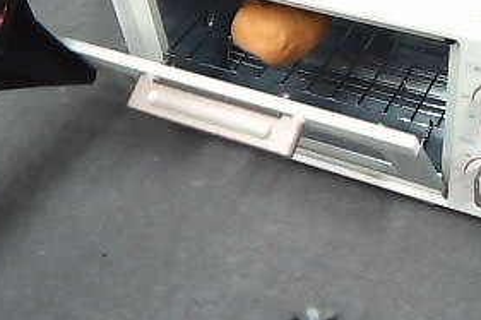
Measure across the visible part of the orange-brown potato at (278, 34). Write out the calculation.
Physical size ≈ 6.8 cm
Endpoints: (231, 24), (317, 43)
Size in pixels = √((317 − 231)² + (43 − 24)²) = 88 px
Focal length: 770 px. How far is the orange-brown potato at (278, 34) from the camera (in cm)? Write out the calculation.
Depth = focal length × physical size ÷ size in pixels = 770 × 6.8 ÷ 88 = 59.5 cm
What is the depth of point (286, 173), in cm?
71.1
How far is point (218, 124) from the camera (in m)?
0.634
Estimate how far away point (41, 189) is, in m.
0.715
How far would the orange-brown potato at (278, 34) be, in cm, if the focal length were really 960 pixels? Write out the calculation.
Depth = focal length × physical size ÷ size in pixels = 960 × 6.8 ÷ 88 = 74.2 cm
